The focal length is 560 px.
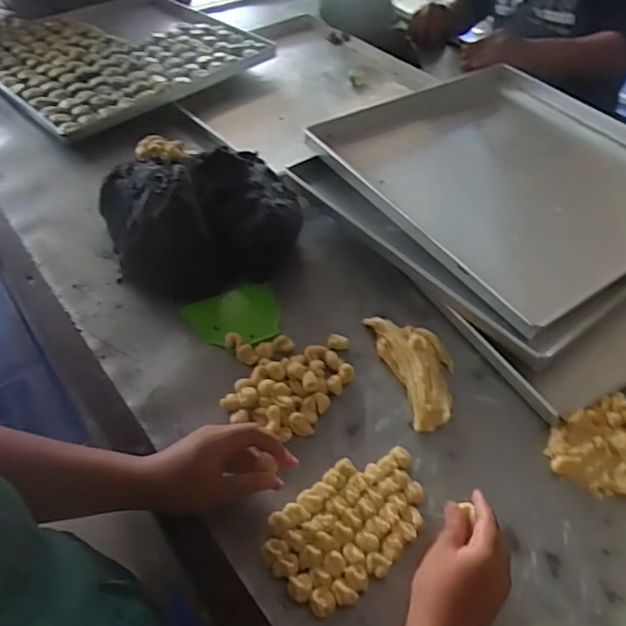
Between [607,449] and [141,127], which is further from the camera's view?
[141,127]

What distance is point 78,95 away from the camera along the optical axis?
1.029 m

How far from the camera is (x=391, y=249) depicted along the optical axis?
0.780m

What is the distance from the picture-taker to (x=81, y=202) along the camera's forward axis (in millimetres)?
863

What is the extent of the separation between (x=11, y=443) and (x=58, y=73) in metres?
0.855

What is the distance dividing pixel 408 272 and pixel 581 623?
1.455ft

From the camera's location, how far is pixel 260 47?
113.7cm

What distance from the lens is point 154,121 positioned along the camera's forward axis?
3.296 ft

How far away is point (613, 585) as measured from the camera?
0.536 meters

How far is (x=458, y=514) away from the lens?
534 millimetres

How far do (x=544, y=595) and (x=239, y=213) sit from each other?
1.836 feet

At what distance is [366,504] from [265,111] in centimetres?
80.5

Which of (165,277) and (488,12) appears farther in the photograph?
(488,12)

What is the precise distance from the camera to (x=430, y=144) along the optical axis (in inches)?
36.21

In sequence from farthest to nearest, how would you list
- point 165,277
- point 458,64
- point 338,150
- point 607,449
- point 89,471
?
point 458,64 > point 338,150 > point 165,277 > point 607,449 > point 89,471

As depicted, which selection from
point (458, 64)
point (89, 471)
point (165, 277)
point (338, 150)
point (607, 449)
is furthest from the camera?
point (458, 64)

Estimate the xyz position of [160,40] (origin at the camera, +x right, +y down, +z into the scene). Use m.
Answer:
(-0.322, -0.575, 1.171)

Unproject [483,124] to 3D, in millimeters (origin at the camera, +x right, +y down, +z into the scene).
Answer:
(296, -326, 963)

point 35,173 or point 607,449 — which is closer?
point 607,449

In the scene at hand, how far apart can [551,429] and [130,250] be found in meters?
0.582

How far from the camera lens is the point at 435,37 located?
1.403 m

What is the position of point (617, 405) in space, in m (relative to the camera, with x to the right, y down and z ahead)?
(0.345, 0.105, 0.629)

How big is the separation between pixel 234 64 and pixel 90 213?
46.7 cm
